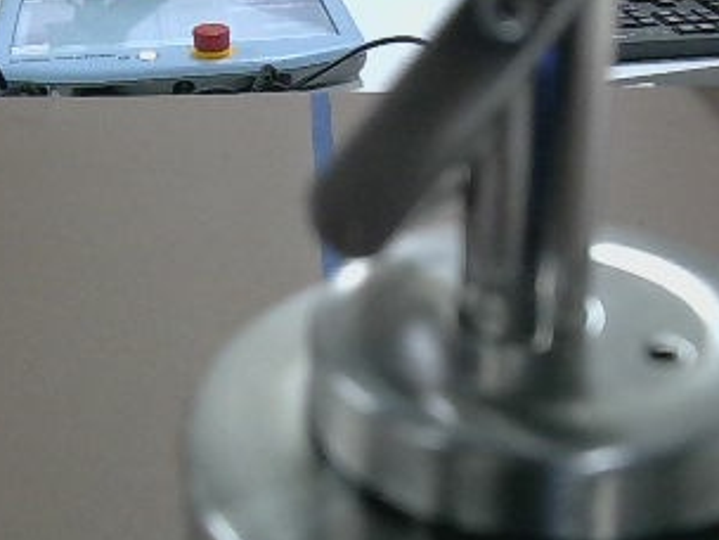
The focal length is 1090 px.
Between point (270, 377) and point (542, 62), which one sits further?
point (270, 377)

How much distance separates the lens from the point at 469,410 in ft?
0.478

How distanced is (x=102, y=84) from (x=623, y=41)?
436mm

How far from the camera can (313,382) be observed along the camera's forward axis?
159 millimetres

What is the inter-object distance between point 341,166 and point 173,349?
0.829 feet

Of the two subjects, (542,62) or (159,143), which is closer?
(542,62)

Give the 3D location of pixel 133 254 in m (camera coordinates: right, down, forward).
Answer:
(-0.091, -0.006, 0.442)

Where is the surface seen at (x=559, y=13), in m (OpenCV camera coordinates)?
(0.024, -0.031, 0.131)

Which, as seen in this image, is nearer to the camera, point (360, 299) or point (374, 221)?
point (374, 221)

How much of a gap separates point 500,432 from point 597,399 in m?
0.015

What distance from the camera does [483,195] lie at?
0.485ft

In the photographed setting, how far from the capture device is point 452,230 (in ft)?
0.544

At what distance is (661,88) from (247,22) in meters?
0.425

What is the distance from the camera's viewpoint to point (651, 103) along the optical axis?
0.594m

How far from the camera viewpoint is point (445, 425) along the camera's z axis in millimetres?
144

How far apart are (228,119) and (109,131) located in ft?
0.196

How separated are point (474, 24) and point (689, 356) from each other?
0.187 feet

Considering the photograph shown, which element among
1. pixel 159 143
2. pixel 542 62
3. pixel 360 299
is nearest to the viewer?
pixel 542 62

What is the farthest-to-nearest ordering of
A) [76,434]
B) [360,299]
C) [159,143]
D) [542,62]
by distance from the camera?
[159,143]
[76,434]
[360,299]
[542,62]

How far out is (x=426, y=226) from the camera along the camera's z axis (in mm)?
231

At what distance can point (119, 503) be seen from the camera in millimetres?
317

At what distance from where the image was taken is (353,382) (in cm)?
15.2

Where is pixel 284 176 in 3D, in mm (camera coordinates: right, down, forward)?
(-34, -43, 507)
